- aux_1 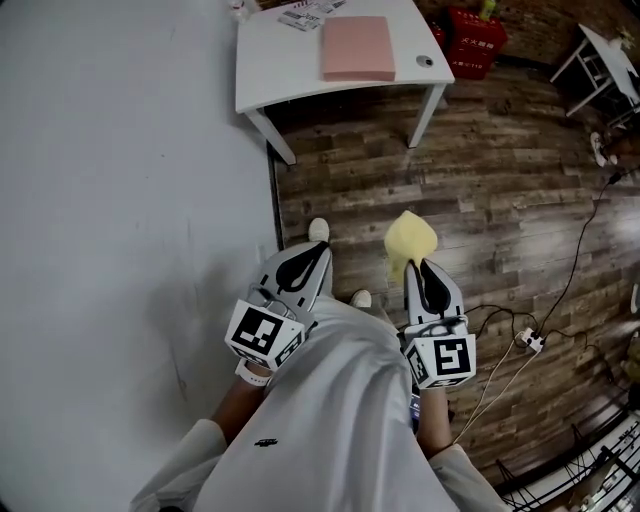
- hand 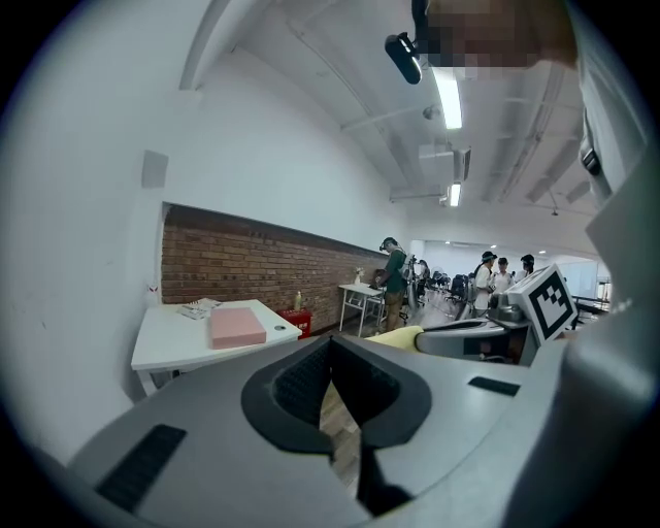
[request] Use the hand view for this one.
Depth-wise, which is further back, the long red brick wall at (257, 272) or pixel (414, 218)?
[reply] pixel (414, 218)
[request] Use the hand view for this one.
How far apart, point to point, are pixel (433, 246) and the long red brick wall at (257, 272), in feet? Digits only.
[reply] 18.2
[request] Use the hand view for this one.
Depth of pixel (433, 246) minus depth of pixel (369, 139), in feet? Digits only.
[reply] 8.8
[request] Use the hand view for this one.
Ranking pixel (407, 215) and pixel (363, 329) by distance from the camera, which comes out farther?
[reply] pixel (407, 215)
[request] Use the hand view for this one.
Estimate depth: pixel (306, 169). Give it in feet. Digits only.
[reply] 5.1
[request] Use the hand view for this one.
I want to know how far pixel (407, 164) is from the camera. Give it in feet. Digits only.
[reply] 9.3
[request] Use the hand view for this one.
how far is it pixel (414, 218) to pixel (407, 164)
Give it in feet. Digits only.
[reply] 7.2
